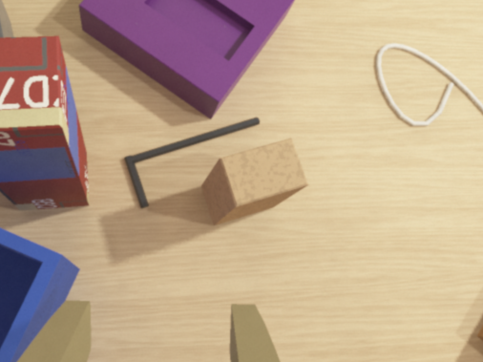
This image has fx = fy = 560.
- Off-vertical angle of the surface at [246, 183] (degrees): 90
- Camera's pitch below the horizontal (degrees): 73
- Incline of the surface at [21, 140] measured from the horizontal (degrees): 90
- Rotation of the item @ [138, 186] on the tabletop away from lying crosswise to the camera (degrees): 21
